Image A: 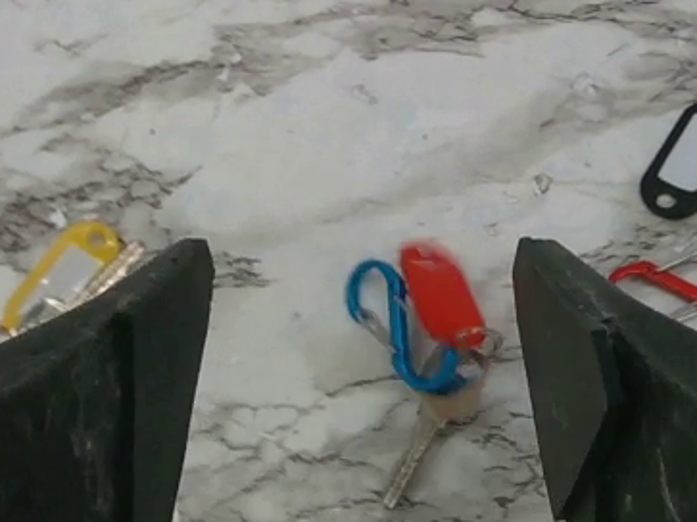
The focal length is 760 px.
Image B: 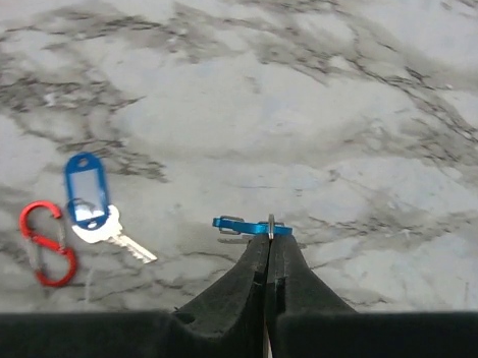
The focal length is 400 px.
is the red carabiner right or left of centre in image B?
left
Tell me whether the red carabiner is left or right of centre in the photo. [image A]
right
